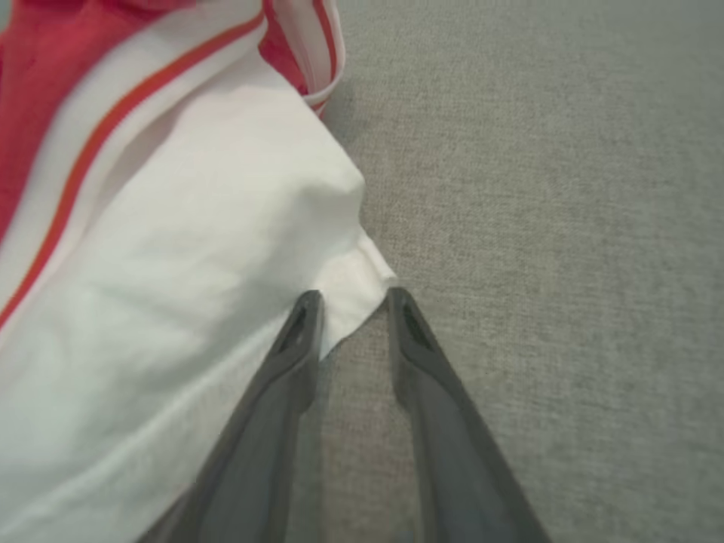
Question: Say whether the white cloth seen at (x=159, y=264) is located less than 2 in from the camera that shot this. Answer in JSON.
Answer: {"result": false}

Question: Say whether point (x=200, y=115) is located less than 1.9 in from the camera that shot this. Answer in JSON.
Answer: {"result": false}

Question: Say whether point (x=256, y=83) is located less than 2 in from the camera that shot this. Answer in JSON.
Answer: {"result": false}

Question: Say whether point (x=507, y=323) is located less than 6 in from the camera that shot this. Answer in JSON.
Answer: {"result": true}

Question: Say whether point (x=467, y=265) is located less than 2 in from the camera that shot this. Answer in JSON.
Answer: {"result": false}

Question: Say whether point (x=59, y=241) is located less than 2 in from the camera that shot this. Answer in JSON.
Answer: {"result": false}

